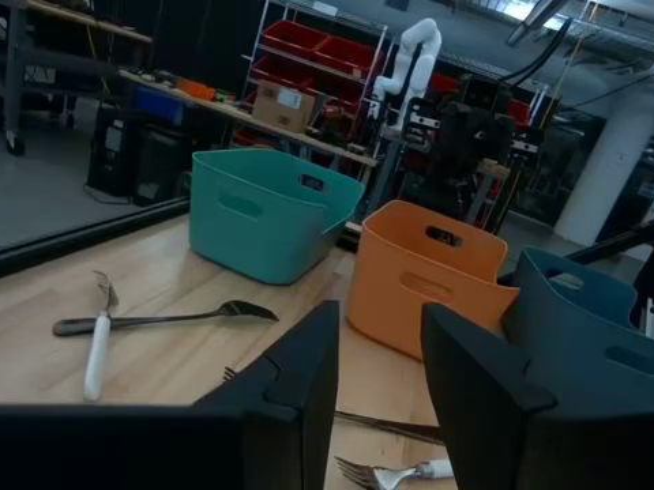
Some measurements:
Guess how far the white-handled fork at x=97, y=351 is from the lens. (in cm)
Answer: 34
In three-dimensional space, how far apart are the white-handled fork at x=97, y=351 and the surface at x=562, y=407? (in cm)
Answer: 35
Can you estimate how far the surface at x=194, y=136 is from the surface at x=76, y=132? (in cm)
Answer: 177
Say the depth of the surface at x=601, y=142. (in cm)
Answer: 459
